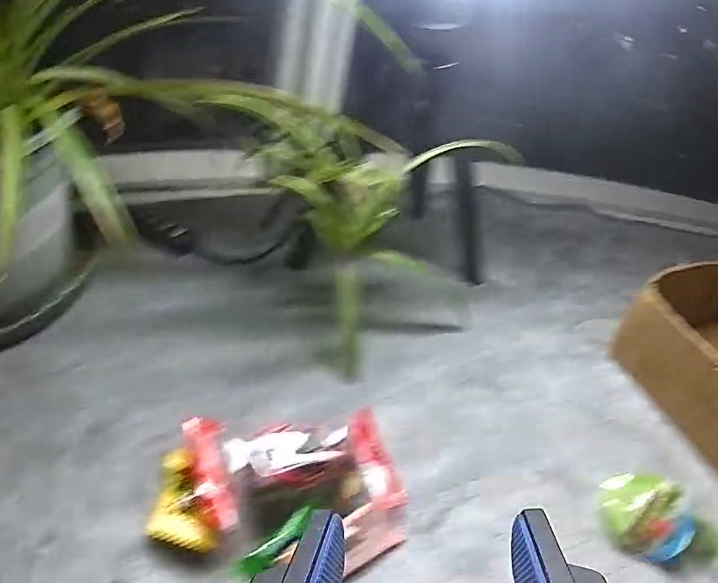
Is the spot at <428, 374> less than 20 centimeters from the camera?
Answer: no
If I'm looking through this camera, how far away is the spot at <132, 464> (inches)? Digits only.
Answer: 9.1
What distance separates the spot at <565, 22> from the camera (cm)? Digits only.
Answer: 43.6
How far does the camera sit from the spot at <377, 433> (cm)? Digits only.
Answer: 26.4
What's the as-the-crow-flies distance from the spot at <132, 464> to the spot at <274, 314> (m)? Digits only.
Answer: 0.129
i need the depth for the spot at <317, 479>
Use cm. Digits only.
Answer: 21.4
